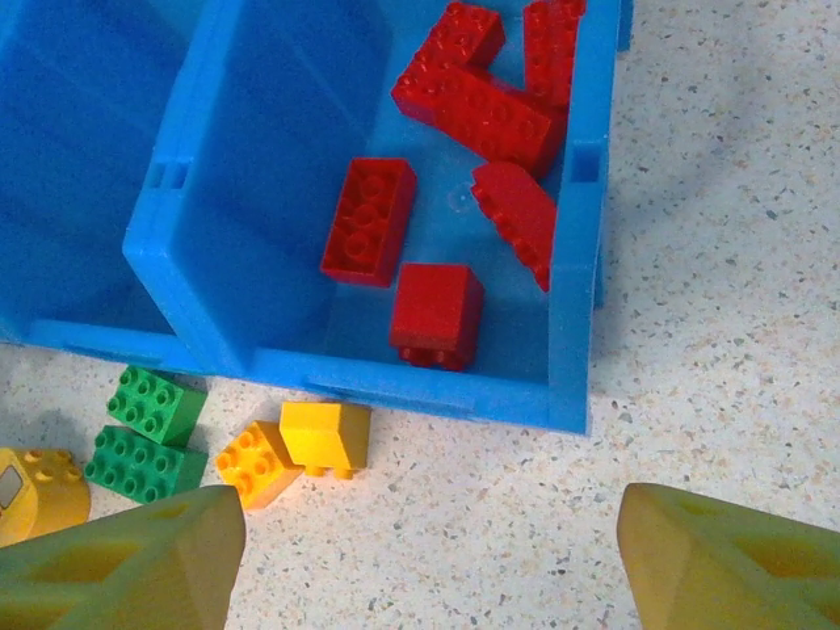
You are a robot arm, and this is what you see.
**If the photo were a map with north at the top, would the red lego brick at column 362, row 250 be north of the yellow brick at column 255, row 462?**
yes

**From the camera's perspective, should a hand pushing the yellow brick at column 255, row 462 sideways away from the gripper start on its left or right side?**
right

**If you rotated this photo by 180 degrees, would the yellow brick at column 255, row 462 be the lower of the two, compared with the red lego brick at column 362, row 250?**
no

